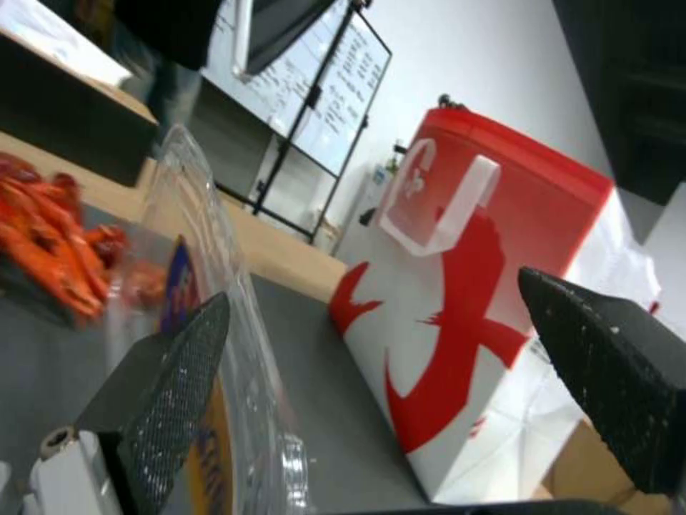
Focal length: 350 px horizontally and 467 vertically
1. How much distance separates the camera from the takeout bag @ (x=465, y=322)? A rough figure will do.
About 37 centimetres
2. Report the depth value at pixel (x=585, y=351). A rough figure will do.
About 9 centimetres
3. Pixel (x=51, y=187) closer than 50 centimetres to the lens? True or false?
True
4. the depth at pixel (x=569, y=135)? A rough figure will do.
About 395 centimetres
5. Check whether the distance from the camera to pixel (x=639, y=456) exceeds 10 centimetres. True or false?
False
